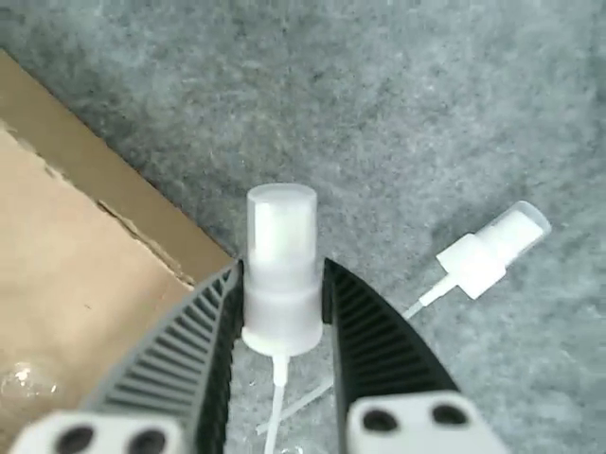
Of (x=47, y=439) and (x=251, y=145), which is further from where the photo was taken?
(x=251, y=145)

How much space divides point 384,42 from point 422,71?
0.060 ft

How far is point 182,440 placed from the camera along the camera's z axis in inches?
2.85

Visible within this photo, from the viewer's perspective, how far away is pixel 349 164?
0.177 meters

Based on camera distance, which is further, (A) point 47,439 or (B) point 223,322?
(B) point 223,322

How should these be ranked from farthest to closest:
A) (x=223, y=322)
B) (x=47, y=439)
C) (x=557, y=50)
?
(x=557, y=50), (x=223, y=322), (x=47, y=439)

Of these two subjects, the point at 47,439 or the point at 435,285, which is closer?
the point at 47,439

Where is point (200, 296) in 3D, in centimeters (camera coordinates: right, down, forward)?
(-2.6, 1.7, 11.1)

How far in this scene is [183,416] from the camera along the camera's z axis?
80mm

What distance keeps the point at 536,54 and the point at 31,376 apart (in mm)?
268

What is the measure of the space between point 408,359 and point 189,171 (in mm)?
124

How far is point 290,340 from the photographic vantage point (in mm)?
122

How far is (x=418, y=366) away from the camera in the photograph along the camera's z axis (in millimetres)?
90

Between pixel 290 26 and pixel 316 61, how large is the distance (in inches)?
0.62

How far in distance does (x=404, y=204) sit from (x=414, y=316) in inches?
2.11

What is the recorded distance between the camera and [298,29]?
161 mm

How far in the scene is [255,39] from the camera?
0.163 m

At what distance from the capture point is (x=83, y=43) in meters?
0.166

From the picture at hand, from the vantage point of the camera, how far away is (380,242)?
18.7 cm

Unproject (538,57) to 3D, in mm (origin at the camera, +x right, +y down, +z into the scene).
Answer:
(90, -66, 162)

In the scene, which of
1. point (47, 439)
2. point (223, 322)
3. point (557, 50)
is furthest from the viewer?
point (557, 50)

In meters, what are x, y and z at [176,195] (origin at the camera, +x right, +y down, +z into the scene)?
(-0.053, -0.016, 0.183)

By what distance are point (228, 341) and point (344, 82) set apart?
0.110 meters
